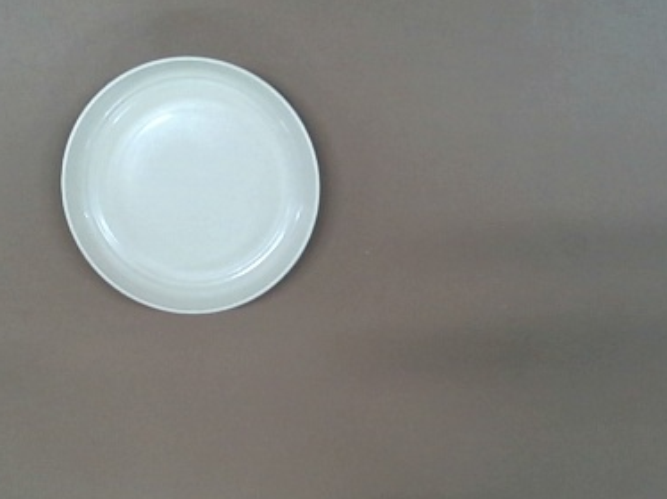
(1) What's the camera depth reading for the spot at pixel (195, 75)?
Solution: 20.4 inches.
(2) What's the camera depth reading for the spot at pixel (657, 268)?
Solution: 23.6 inches.
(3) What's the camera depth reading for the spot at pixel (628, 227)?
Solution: 23.3 inches.
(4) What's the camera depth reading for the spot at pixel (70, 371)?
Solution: 22.5 inches.
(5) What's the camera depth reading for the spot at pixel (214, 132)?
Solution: 21.1 inches.
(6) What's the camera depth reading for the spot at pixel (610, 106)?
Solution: 22.4 inches.
